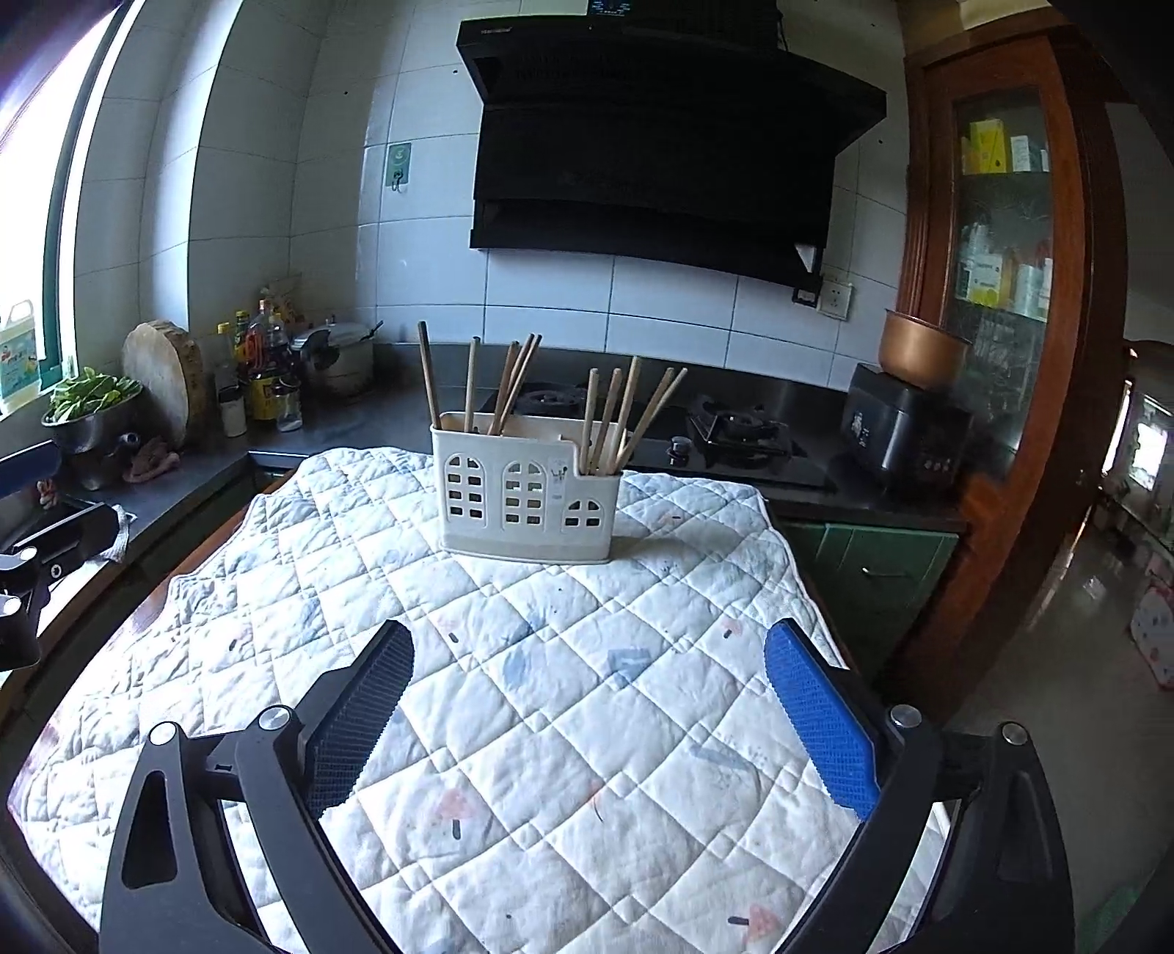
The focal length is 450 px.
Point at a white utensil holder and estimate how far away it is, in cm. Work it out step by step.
Pixel: (515, 494)
Opposite edges: (437, 482), (617, 495)
Apparent size = sqrt((617 - 437)^2 + (495 - 482)^2) = 180 px
True size ≈ 19.1 cm
Depth = focal length * true size / apparent size = 450 * 19.1 / 180 = 47.8 cm
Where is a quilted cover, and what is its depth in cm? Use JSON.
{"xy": [588, 770], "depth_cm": 28.1}
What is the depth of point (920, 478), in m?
0.789
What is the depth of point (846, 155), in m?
0.844
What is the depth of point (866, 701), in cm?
7.0
